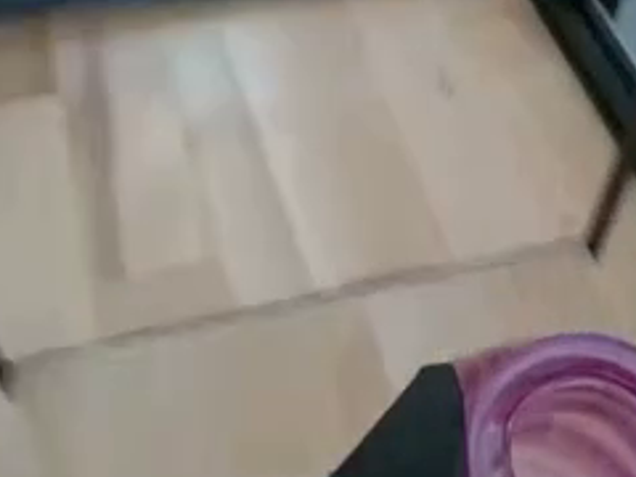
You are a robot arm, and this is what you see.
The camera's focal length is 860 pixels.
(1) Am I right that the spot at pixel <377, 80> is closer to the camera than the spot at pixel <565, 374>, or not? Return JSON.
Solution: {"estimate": false}
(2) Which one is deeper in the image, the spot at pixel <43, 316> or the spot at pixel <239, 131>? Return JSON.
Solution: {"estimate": "spot at pixel <239, 131>"}
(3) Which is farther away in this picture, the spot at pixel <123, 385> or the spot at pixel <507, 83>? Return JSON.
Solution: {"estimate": "spot at pixel <507, 83>"}
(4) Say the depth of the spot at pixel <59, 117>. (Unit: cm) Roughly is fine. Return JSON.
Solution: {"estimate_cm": 42}
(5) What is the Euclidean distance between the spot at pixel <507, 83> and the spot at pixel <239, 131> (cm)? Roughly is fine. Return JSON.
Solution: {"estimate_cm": 13}
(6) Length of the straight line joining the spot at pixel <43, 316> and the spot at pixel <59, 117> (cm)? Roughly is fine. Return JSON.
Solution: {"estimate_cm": 11}
